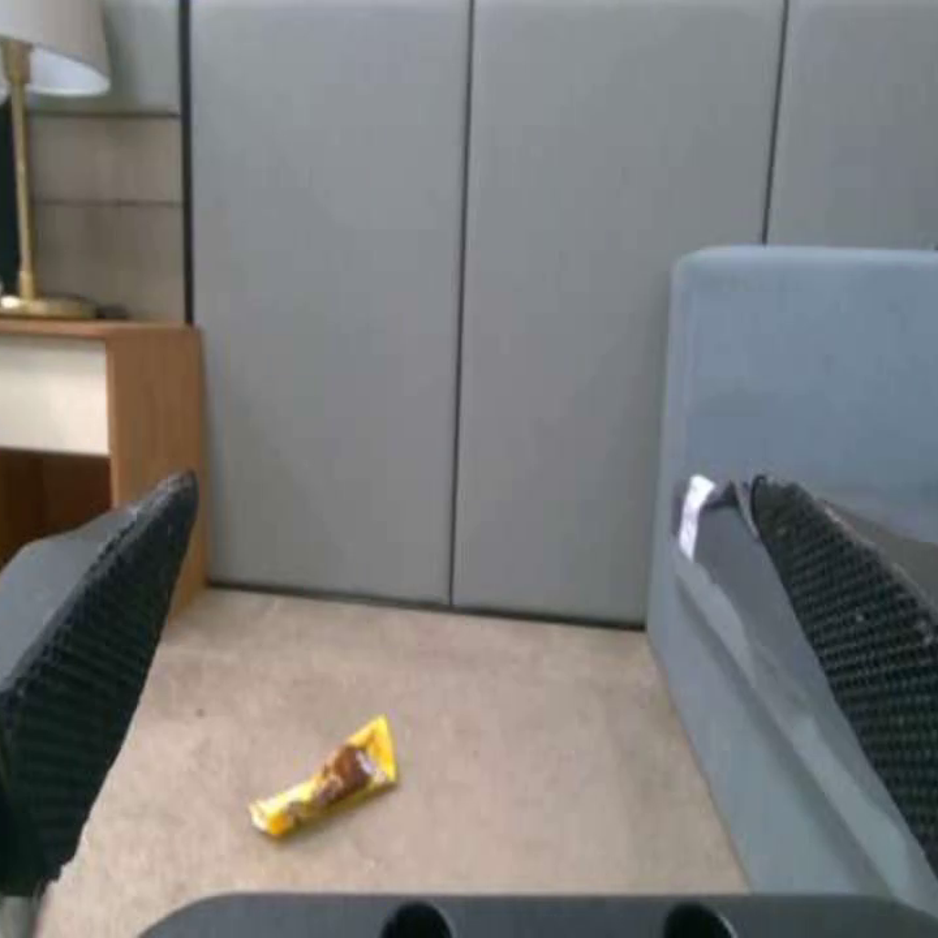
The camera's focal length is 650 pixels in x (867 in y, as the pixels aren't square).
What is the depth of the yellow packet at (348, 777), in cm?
79.2
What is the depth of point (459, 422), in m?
1.309
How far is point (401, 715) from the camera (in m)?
1.020
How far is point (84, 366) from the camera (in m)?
1.042
